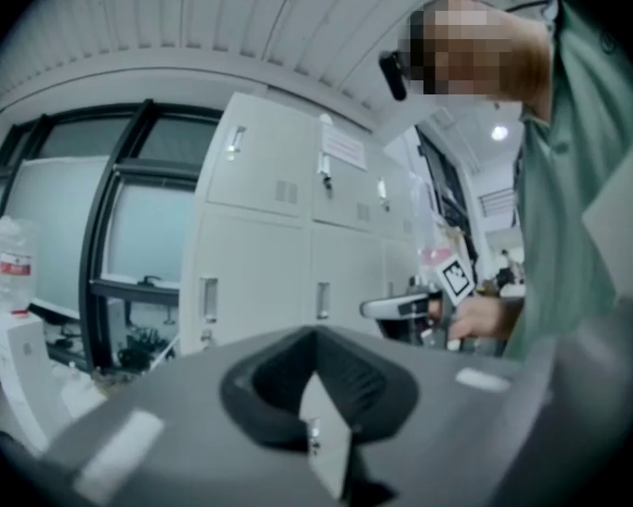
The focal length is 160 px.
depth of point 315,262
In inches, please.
17.7 in
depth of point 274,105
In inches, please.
17.2 in
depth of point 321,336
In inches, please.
4.0 in
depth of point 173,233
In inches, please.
32.7 in
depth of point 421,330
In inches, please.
9.1 in
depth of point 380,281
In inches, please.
22.2 in
